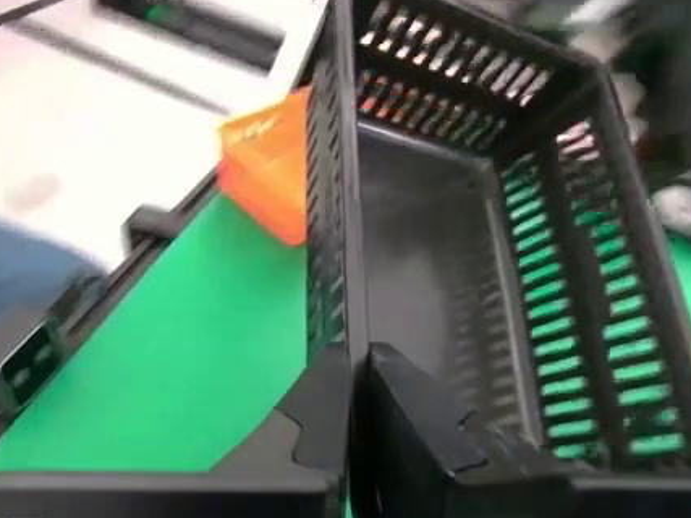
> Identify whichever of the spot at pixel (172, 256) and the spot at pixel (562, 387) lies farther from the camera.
spot at pixel (172, 256)
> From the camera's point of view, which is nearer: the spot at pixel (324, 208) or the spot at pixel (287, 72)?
spot at pixel (324, 208)
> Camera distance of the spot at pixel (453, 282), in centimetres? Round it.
21
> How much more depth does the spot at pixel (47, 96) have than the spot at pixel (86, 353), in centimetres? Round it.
134
